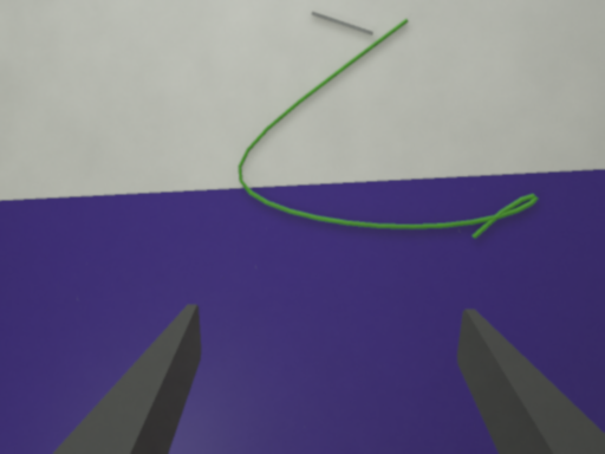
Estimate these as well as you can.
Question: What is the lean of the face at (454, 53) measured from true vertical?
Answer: 90°.

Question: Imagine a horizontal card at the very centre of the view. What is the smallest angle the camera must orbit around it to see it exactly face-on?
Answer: 9°.

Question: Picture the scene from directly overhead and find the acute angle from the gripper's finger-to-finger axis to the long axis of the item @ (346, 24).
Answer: 21°.

